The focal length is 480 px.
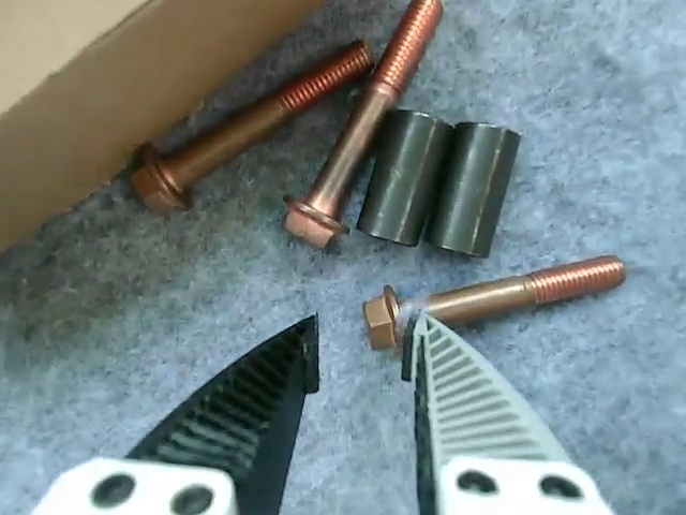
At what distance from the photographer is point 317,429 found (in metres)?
0.146

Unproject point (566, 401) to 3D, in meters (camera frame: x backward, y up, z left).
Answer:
(-0.142, -0.042, -0.065)

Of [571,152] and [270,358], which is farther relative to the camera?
[571,152]

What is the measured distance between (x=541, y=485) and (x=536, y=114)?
0.099 meters

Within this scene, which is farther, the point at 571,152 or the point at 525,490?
the point at 571,152

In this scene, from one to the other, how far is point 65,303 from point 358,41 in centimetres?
11.4

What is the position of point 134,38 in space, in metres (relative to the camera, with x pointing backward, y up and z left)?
(-0.083, 0.037, 0.036)

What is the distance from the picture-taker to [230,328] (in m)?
0.144

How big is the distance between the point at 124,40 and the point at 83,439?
12.3cm

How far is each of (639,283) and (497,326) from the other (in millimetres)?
41

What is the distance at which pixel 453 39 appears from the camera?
0.440ft

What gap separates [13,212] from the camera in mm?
119

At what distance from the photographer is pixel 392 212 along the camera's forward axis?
12.4 centimetres

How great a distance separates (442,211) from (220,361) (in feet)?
0.258

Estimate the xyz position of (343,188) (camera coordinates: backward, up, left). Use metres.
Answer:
(-0.129, 0.018, 0.000)

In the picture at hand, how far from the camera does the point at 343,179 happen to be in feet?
0.421

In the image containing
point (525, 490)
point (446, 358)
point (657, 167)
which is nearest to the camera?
point (525, 490)

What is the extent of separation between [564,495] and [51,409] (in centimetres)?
14.5

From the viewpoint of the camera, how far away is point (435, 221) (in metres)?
0.127

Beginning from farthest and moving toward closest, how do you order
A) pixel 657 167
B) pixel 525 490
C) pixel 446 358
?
pixel 657 167
pixel 446 358
pixel 525 490

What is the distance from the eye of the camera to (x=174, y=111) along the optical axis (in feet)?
0.412

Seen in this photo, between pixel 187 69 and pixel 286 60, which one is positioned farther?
pixel 286 60

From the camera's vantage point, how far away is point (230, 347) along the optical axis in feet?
0.476
